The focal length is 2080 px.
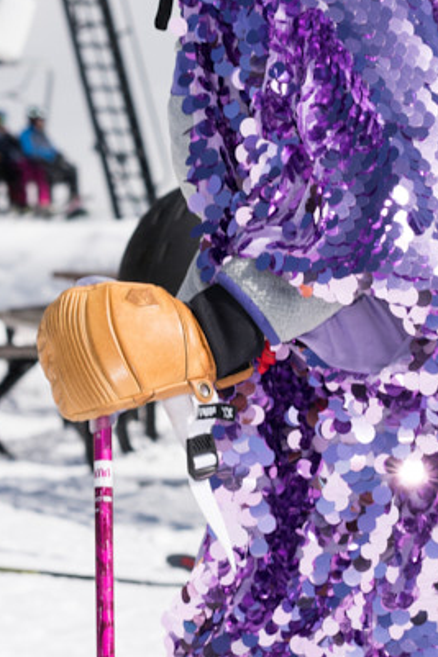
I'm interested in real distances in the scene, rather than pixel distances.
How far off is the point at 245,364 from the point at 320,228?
0.11m

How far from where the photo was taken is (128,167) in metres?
20.9

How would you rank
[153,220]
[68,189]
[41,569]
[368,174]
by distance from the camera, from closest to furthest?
[368,174] → [153,220] → [41,569] → [68,189]

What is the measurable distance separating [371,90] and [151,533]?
5489 millimetres

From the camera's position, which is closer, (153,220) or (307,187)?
(307,187)

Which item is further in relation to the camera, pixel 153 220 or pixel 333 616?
pixel 153 220

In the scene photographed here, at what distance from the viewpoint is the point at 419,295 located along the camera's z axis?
4.83ft

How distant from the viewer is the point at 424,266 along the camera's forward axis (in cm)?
147

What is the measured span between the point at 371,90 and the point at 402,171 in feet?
0.21

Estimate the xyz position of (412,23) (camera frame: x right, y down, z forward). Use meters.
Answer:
(0.14, -0.22, 1.51)

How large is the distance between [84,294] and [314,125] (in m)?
0.21

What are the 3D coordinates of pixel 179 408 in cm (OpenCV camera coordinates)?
(-3, 6, 166)

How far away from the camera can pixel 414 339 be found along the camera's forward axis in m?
1.52

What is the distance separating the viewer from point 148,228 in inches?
119

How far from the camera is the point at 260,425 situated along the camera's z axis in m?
1.63

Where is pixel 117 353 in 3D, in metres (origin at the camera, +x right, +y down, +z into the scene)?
(-0.07, 0.02, 1.50)

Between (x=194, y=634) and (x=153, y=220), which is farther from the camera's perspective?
(x=153, y=220)

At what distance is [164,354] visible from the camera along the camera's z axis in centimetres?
150

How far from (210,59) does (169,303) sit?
217 mm

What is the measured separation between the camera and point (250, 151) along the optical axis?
1548 millimetres

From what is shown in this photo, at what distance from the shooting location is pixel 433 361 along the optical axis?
1521 millimetres

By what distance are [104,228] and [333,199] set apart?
14.9 meters

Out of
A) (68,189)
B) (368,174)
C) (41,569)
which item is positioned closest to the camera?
(368,174)
